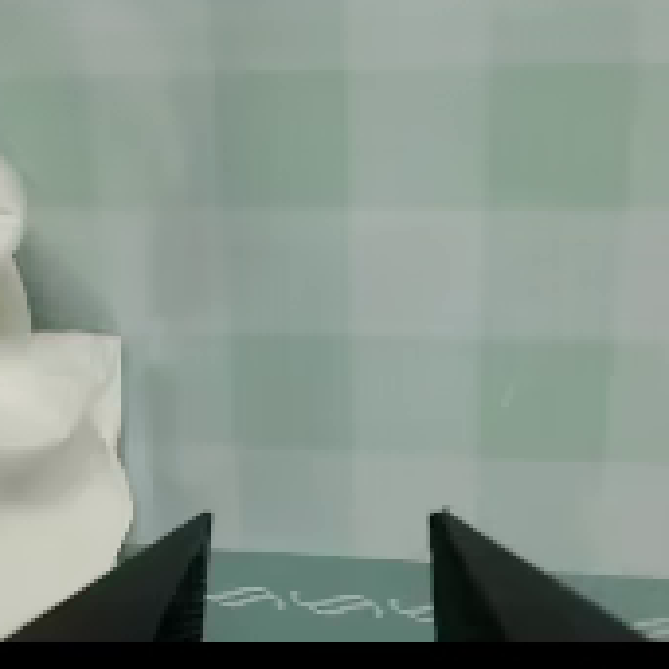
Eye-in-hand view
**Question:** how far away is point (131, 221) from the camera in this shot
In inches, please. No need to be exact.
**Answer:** Approximately 12 in

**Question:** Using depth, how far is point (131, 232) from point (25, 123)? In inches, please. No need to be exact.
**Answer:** Approximately 2 in

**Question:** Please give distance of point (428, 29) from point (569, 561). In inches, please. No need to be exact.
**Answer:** Approximately 7 in

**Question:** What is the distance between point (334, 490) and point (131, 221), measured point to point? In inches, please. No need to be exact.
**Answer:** Approximately 5 in

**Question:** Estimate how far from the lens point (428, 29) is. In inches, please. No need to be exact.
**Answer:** Approximately 11 in

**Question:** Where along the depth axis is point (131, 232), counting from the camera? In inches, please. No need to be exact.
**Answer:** Approximately 12 in

